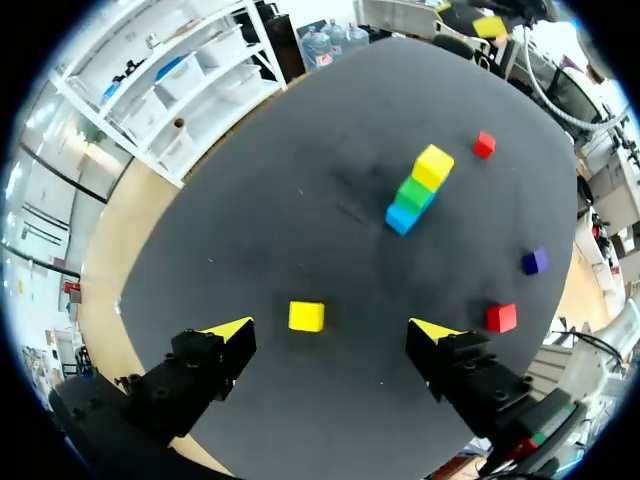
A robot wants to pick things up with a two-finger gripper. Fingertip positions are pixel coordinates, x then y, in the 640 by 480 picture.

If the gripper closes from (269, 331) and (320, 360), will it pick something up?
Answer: No

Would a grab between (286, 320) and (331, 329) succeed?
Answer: Yes

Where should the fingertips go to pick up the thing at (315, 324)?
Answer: [[286, 313], [332, 317]]

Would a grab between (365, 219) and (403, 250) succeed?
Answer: No

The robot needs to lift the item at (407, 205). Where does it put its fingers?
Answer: [[401, 172], [440, 202]]

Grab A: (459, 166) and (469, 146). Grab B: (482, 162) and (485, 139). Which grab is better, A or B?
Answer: B

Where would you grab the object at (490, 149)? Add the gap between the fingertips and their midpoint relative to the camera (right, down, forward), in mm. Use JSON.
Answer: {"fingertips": [[469, 140], [494, 157]], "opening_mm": 52, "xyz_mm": [256, -161, 259]}

